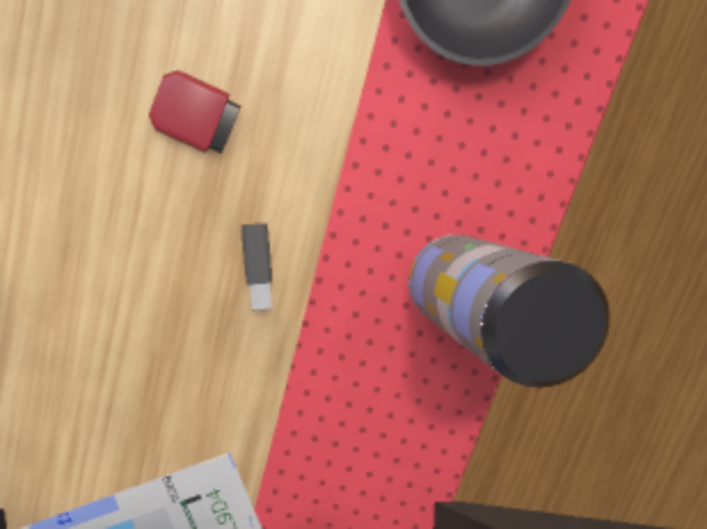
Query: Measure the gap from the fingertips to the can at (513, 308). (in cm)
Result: Looks like 17.3 cm.
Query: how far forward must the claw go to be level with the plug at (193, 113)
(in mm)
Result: About 252 mm.
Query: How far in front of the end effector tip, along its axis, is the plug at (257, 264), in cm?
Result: I'd say 25.0 cm.
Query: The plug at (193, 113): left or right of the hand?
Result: I'm going with left.
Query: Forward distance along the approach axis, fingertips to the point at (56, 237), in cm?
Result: Around 25.9 cm to go.
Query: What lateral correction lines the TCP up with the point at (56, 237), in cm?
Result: 10.8 cm left, approximately.
